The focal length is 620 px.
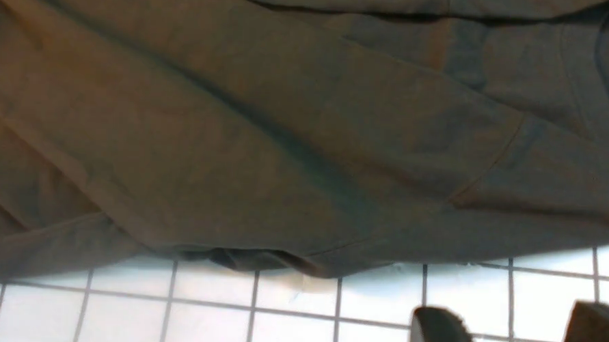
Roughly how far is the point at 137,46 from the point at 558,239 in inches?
11.00

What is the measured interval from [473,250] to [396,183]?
5.7cm

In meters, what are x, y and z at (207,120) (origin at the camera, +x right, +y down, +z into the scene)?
(-0.059, -0.031, 0.376)

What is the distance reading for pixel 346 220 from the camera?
358 millimetres

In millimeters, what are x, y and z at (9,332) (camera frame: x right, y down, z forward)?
(-163, 90, 338)

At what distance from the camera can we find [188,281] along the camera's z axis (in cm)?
35.0

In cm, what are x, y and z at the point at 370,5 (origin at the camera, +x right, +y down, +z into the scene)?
(4.2, -10.8, 40.8)

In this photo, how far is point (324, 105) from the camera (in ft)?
1.259

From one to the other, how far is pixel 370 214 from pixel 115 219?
14.8cm

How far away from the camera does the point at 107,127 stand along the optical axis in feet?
1.221

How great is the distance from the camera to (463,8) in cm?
40.9

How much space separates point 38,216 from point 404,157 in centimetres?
21.8

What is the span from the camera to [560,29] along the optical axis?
0.406m

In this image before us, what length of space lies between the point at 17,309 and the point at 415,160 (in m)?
0.244

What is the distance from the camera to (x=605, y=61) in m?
0.397

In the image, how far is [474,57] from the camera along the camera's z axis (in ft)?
1.305

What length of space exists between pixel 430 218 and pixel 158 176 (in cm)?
16.0

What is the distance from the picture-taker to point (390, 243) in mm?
354
